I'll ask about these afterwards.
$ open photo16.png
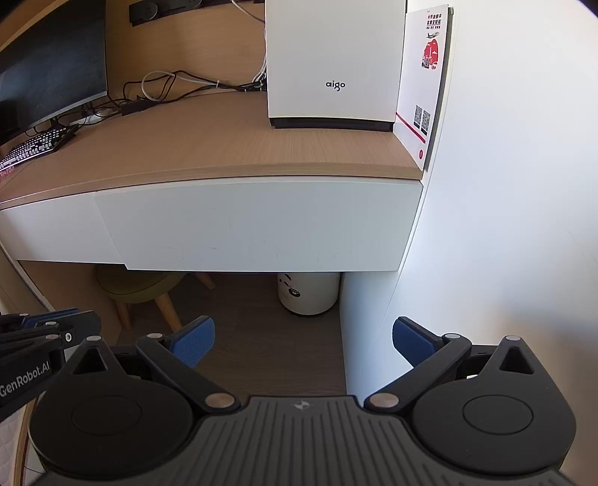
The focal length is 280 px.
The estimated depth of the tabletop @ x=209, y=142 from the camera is 446 mm.
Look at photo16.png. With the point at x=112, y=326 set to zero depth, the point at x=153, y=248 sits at -553 mm.
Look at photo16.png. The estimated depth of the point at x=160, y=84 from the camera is 718 mm.
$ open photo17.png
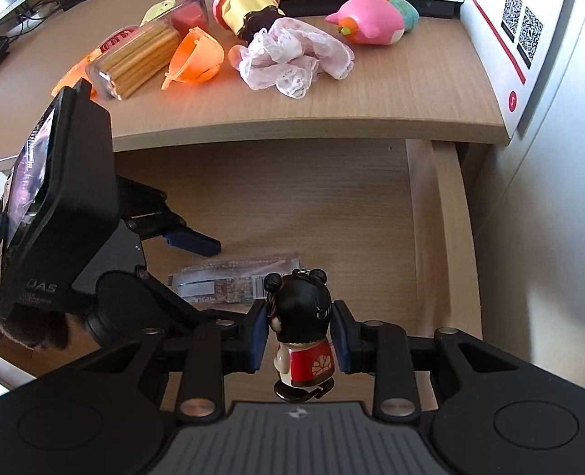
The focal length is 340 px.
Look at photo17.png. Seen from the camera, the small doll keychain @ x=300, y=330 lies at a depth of 117 mm.
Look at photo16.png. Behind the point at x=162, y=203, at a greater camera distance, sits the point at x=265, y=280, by 974 mm.
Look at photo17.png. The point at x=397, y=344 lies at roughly 82 mm from the camera.
